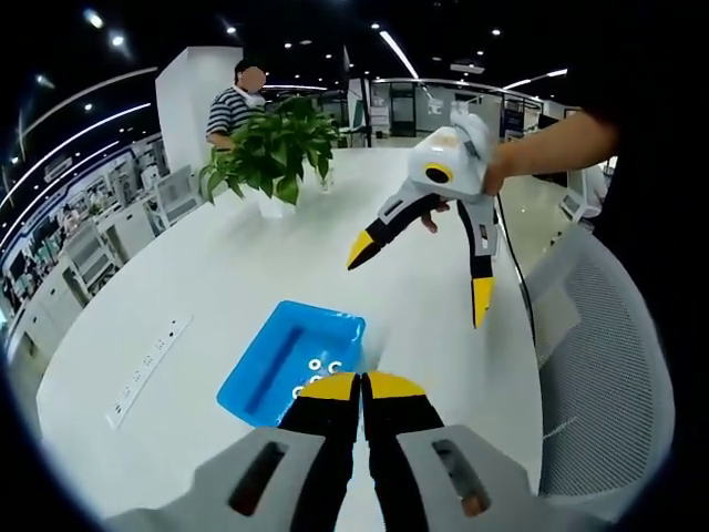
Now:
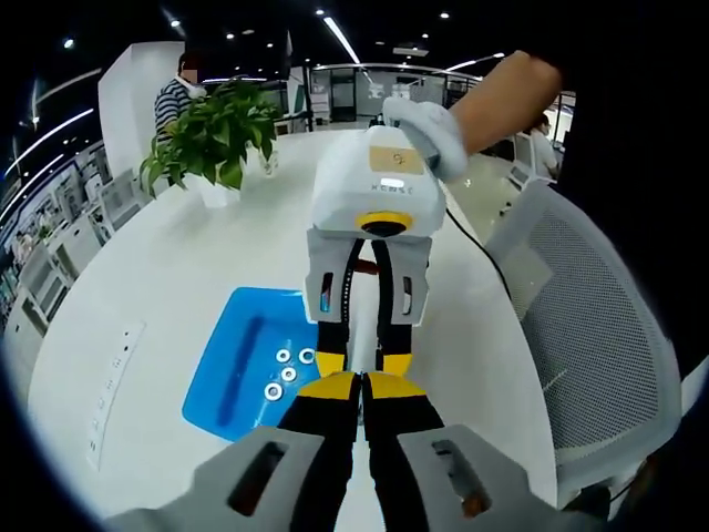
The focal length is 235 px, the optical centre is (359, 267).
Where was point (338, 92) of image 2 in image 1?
[398, 106]
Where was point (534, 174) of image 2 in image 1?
[585, 203]
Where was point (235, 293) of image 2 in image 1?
[281, 304]
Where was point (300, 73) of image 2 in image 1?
[359, 87]
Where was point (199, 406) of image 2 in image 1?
[234, 395]
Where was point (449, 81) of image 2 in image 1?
[506, 100]
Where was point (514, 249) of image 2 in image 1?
[548, 291]
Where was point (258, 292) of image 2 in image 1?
[301, 307]
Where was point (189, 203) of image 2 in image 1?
[246, 209]
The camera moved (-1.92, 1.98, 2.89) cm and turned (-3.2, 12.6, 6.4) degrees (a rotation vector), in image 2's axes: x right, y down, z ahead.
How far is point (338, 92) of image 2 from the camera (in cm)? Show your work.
In image 1: (398, 106)
Lens distortion: too large to triangulate
Depth by eye ≈ 487.5 cm
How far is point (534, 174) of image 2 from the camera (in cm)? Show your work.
In image 1: (585, 203)
Lens distortion: too large to triangulate
Depth by eye ≈ 149.0 cm
